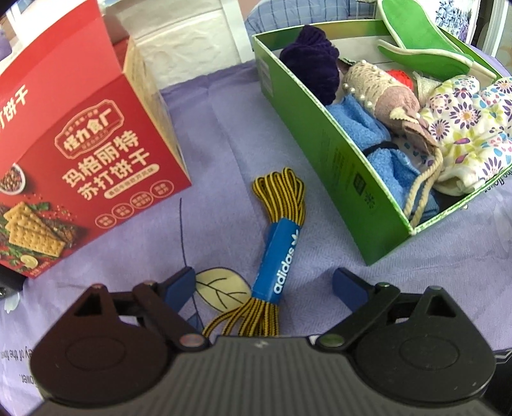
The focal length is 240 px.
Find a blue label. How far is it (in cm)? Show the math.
Location: (274, 269)
Edge pixels: (264, 300), (290, 220)
Size in pixels = √((290 − 264)² + (300 − 220)²) = 84 px
Actual size ≈ 5.2 cm
Depth = focal length × actual size / size in pixels = 240 × 5.2 / 84 = 14.9 cm
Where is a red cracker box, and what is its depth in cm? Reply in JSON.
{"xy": [88, 135], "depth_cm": 10.8}
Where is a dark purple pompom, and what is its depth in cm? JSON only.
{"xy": [312, 57], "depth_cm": 15.5}
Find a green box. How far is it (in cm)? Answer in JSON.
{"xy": [377, 224], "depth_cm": 11.6}
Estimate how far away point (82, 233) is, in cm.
16.3
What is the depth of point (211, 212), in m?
0.174
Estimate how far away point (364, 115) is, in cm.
16.5
